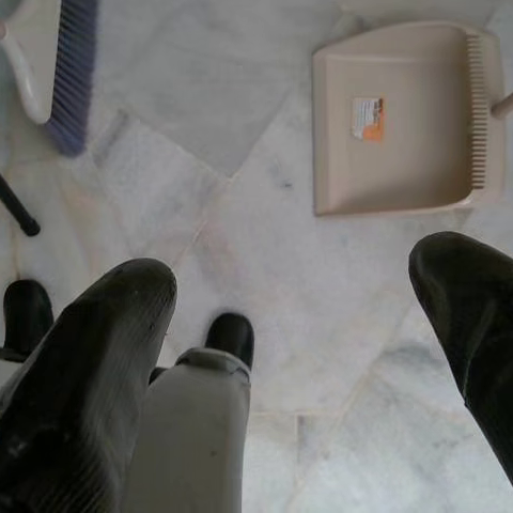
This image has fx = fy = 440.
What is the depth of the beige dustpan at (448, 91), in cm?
58.3
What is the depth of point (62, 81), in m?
0.62
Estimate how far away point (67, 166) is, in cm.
68.1
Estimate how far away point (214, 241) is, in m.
0.67
